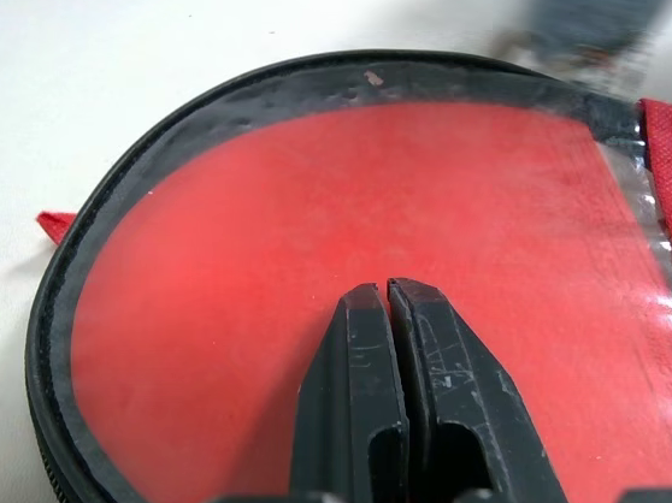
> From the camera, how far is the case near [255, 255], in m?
0.121 metres
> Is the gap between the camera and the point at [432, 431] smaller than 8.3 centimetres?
Yep
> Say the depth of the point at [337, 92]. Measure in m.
0.166 metres
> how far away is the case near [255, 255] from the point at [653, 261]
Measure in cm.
10.1 centimetres
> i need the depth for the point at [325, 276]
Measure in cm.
11.7 centimetres
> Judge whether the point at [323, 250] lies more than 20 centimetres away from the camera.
Nope
